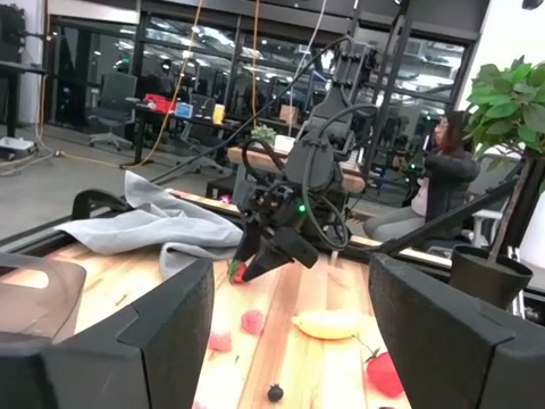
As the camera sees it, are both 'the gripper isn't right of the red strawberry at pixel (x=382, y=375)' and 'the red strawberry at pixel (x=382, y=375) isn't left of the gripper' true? yes
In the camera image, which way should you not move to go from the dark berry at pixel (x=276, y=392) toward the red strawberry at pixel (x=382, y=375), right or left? left
